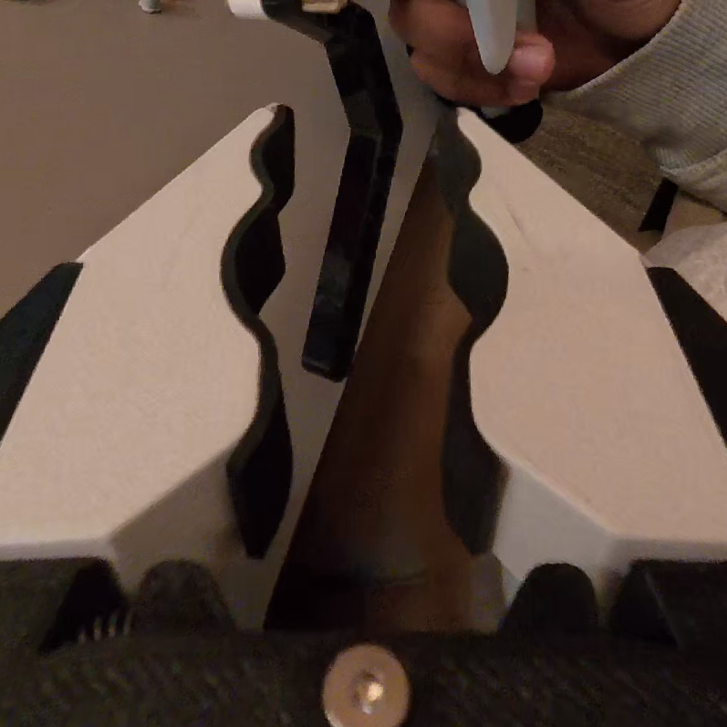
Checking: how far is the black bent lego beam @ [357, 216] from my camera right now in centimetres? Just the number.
14.8
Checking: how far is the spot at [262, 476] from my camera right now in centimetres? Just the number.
7.5
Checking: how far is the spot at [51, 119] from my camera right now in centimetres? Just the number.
19.4
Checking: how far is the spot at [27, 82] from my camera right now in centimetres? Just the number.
19.7
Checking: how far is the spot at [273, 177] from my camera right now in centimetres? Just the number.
11.7
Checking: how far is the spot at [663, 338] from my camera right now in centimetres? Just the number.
8.5
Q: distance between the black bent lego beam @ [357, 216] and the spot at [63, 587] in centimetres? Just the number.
9.7
